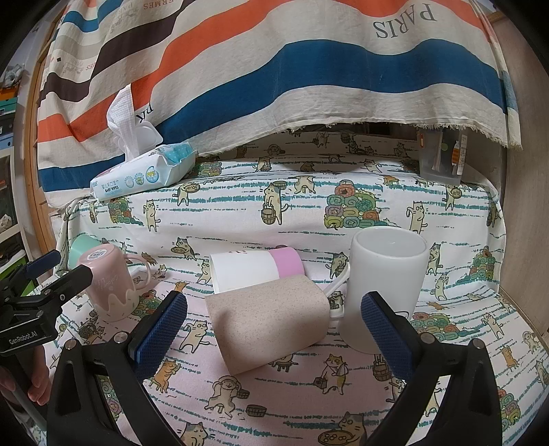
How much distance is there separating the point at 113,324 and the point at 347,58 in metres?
0.465

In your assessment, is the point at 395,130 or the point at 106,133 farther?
the point at 395,130

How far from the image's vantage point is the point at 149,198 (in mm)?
295

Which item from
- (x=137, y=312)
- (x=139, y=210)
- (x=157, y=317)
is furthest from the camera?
(x=139, y=210)

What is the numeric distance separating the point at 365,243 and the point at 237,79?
286mm

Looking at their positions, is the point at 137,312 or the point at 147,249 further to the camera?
the point at 147,249

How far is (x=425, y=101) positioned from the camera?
0.177 meters

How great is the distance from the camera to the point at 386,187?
242 millimetres

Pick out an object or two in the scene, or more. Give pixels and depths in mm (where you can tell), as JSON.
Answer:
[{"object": "cat-print cloth", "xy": [274, 404], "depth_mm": 134}, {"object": "white tumbler", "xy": [385, 292]}, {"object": "tan cup", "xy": [270, 325], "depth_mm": 158}, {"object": "white-and-pink cup", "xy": [255, 269], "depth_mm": 229}]

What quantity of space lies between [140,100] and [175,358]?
1.490 ft

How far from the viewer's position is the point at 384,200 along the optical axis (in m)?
0.245

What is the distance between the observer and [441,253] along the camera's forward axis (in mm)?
254

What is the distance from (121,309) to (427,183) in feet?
1.524

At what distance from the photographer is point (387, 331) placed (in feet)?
0.245

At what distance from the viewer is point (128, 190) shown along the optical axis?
0.961ft

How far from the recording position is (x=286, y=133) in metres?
0.379

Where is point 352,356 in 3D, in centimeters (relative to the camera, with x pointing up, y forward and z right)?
(-12.6, 17.4, 7.8)

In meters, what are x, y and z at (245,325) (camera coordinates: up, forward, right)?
(-0.074, 0.152, -0.023)
